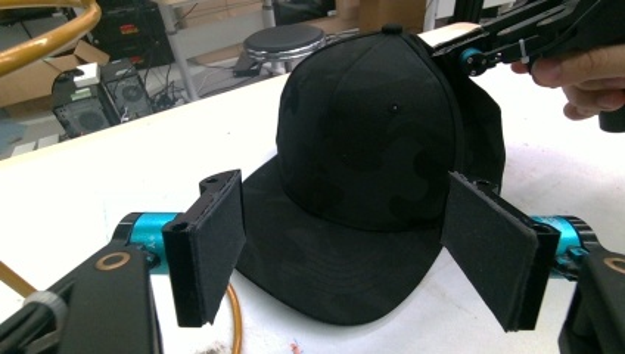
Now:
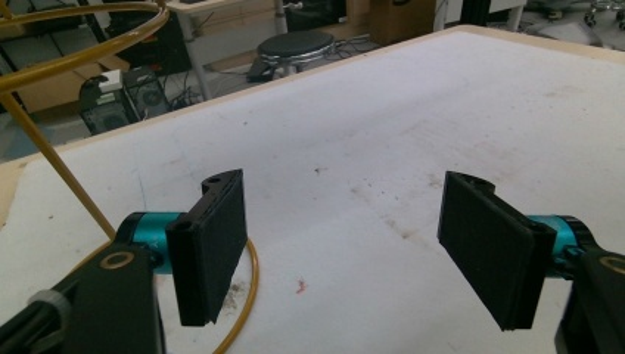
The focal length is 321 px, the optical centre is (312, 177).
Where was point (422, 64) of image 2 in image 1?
hidden
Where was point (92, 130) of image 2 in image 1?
[66, 128]
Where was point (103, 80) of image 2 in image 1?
[79, 74]
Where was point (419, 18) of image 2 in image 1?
[409, 13]
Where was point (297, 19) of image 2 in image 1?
[285, 12]
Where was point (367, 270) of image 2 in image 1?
[376, 327]
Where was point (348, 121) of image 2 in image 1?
hidden
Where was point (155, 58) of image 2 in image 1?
[136, 50]
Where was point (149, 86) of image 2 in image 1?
[129, 80]
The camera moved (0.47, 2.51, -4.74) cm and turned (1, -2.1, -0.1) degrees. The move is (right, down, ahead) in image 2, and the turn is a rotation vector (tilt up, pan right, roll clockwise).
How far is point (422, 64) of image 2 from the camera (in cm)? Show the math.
In image 1: hidden, so can't triangulate
Depth by eye: about 55.0 cm
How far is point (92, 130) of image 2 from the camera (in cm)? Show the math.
In image 1: (66, 128)
Lens distortion: small
Corrected for the turn = (66, 128) rotated by (-1, 2.1, 0.1) degrees = (85, 135)
Disparity in x = 85 - 92 = -7 px, too small to triangulate
Depth by eye: about 136.7 cm
